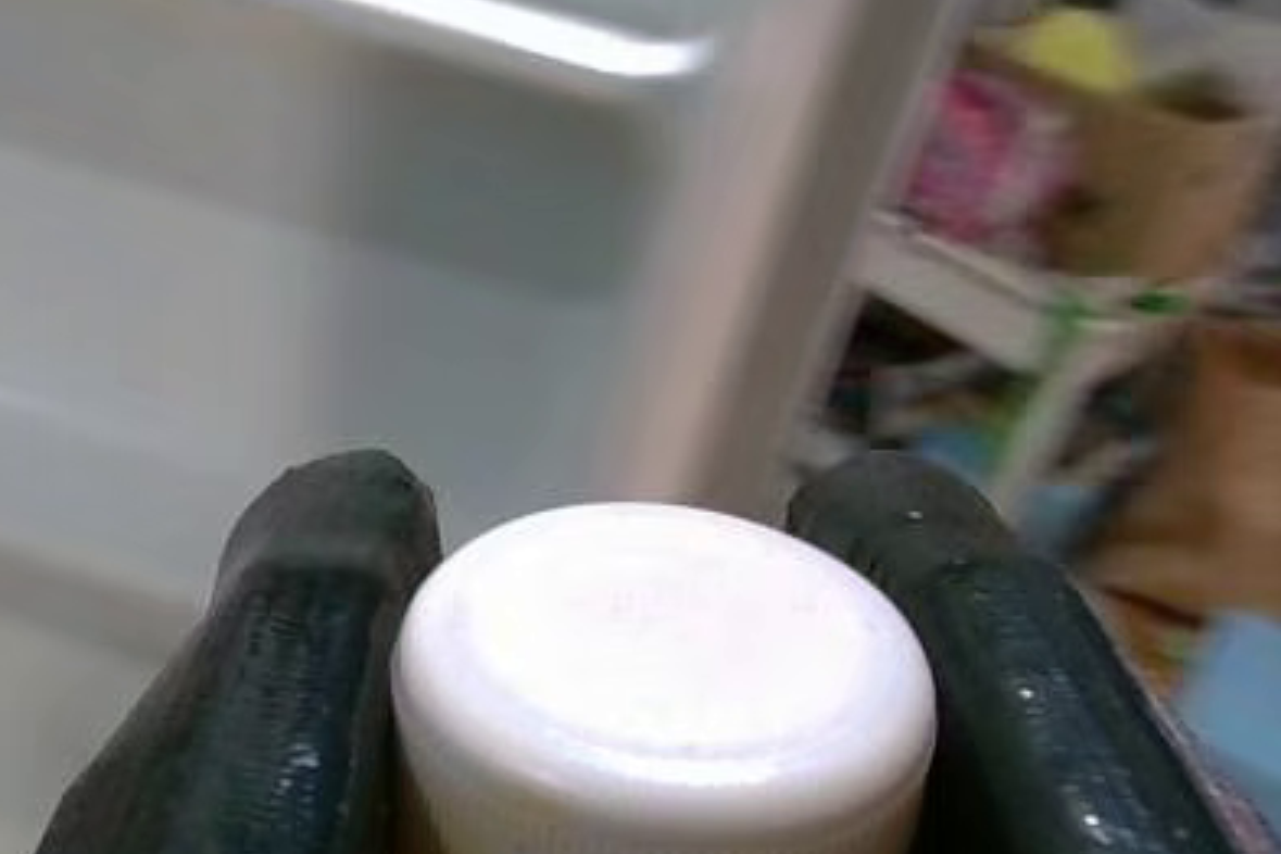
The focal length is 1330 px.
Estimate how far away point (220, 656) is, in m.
0.068
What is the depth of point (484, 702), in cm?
6.5
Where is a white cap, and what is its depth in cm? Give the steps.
Position in the image: (669, 712)
Edges: (402, 801), (917, 801)
Size in pixels = 917 - 402 = 515 px
Actual size ≈ 2.6 cm
Depth = focal length × actual size / size in pixels = 1330 × 2.6 / 515 = 6.7 cm
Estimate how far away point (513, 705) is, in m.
0.064
